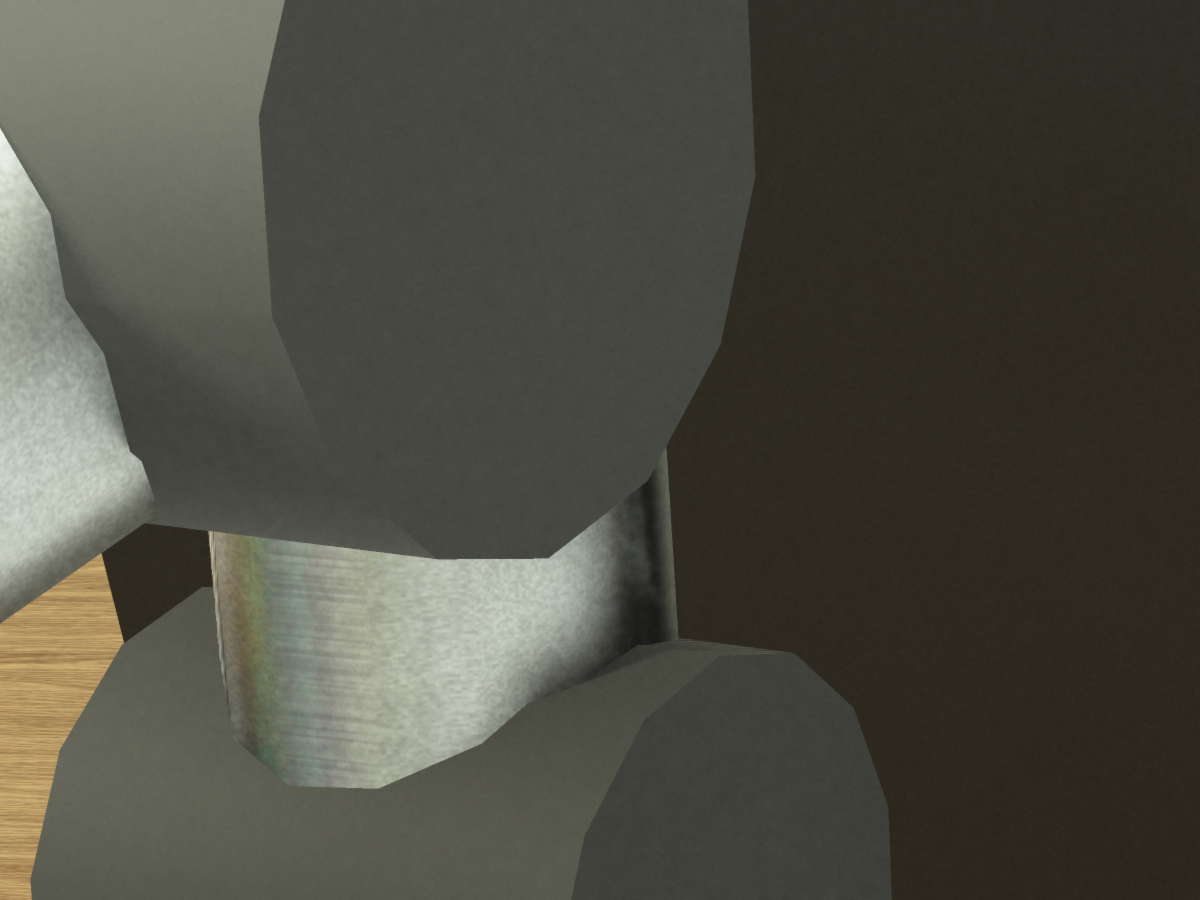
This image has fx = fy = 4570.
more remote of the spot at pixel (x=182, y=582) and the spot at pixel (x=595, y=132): The spot at pixel (x=182, y=582).
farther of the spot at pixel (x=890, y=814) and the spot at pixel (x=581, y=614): The spot at pixel (x=890, y=814).
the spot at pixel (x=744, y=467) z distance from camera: 138 centimeters.
